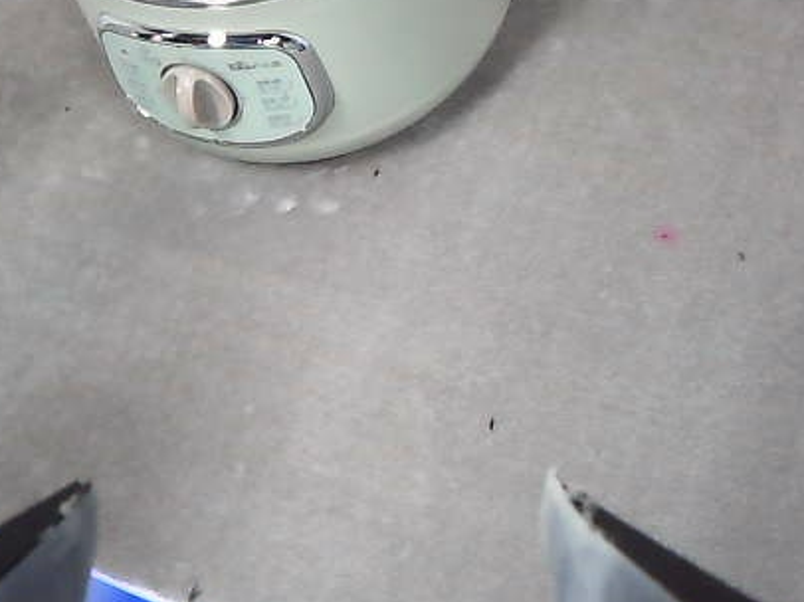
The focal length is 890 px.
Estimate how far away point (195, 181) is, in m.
0.531
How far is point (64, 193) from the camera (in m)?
0.547
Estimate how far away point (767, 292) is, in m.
0.427
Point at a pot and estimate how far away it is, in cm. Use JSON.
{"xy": [307, 58], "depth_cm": 41.9}
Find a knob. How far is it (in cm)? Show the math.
Location: (202, 98)
Edges: (170, 67), (229, 126)
Span in pixels = √((229 − 170)² + (126 − 67)²) = 83 px
Actual span ≈ 4.0 cm
Depth = focal length × actual span / span in pixels = 890 × 4.0 / 83 = 42.9 cm
